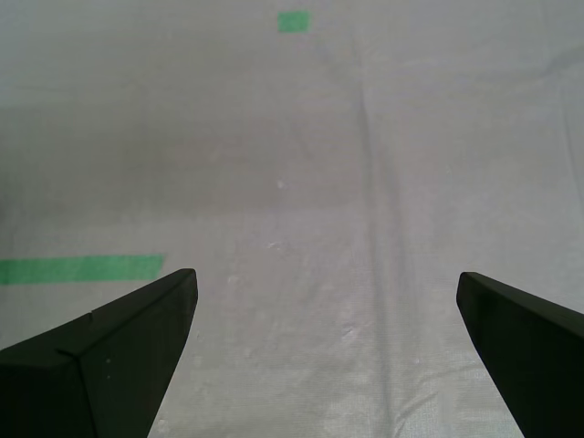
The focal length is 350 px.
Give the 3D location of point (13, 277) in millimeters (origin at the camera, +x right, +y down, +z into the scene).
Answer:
(-217, 44, 267)

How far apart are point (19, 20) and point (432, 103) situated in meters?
0.369

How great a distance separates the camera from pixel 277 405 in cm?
25.1

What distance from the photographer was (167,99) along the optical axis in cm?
29.7

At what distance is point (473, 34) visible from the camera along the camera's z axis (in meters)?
0.320

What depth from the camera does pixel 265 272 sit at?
27.1cm

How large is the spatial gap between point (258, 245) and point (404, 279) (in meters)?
0.117

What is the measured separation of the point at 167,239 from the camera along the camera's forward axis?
27.4 centimetres

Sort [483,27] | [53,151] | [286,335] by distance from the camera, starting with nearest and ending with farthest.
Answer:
[286,335] < [53,151] < [483,27]

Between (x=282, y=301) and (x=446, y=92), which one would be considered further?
(x=446, y=92)

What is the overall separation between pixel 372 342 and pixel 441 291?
0.220ft

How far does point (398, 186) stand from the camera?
0.289 meters

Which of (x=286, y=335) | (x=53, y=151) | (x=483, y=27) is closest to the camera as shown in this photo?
(x=286, y=335)

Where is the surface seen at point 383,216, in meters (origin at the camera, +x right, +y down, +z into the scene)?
(0.069, -0.003, 0.284)

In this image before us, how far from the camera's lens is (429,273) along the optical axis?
0.277 metres

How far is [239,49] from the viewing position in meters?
0.308

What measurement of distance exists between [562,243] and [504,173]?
0.073m

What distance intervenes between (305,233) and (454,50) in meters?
0.216

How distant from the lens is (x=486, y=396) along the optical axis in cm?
26.0

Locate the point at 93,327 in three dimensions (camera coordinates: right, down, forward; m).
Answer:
(-0.039, 0.020, 0.067)

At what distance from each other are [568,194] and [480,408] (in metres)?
0.189

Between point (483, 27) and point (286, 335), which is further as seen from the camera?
point (483, 27)

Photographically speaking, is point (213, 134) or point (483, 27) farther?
point (483, 27)
